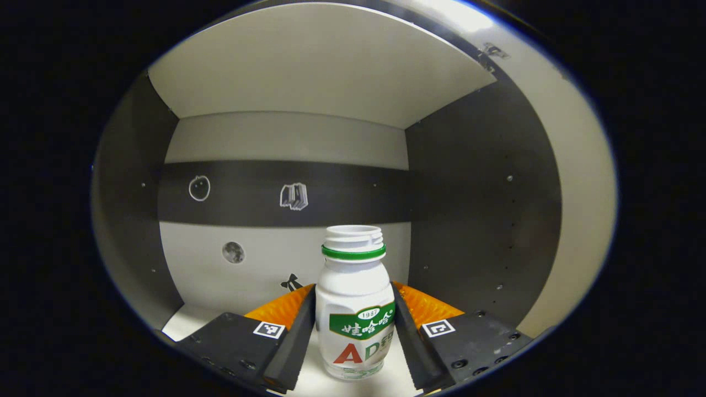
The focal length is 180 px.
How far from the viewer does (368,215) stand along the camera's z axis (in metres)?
0.300

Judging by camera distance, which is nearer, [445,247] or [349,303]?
[349,303]

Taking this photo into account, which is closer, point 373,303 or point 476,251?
point 373,303

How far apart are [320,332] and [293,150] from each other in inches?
10.75

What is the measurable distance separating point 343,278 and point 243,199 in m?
0.220

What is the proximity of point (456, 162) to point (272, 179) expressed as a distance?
0.291 metres

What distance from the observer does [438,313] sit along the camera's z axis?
0.257 ft

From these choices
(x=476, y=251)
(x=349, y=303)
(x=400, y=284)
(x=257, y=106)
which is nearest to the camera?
(x=349, y=303)

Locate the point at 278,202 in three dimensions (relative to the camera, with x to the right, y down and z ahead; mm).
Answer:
(-111, 2, 251)

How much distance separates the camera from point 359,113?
11.88 inches

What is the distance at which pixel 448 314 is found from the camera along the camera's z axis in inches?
2.95

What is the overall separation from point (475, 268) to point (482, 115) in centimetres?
25.7

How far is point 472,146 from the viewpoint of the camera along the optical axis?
0.680 ft

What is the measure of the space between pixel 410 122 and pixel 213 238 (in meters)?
0.443

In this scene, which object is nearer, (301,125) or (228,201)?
(228,201)

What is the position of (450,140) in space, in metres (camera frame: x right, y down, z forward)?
(0.165, -0.114, 0.248)

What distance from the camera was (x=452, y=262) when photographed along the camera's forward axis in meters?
0.241

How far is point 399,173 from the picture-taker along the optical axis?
32.7 centimetres

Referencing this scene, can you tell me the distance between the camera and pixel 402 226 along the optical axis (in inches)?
12.88

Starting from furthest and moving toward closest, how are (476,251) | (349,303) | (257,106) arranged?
1. (257,106)
2. (476,251)
3. (349,303)

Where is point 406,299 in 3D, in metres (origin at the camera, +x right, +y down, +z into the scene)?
(0.039, 0.080, 0.105)

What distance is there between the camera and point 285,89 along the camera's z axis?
0.693 ft

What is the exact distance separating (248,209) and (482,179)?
0.345 metres
